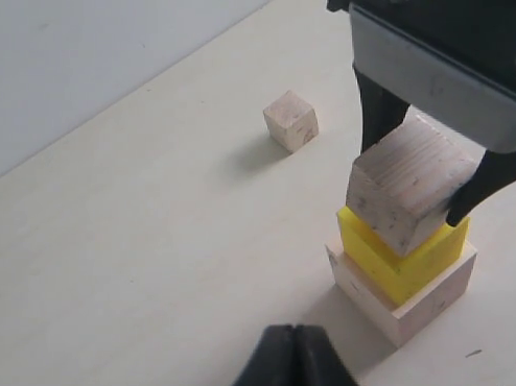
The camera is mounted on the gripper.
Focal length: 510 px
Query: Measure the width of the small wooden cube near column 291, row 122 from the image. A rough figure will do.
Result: 2 in.
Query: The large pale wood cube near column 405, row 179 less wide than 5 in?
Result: Yes.
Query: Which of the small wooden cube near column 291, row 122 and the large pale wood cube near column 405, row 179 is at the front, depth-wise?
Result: The large pale wood cube.
